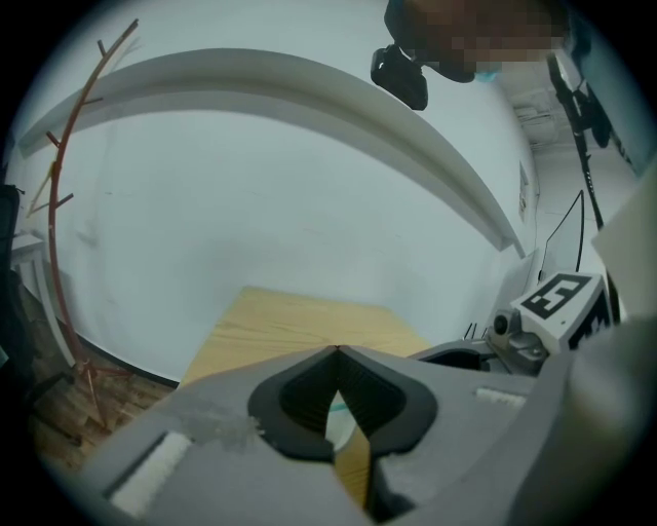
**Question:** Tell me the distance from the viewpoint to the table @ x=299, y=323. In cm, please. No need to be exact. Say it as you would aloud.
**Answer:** thirty-eight centimetres

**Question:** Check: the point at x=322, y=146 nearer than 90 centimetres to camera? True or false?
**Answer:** true

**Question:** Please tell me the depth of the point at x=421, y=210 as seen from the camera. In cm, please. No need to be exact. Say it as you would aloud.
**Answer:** sixty-two centimetres

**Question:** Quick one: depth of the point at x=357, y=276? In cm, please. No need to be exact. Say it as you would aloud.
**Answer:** sixty centimetres

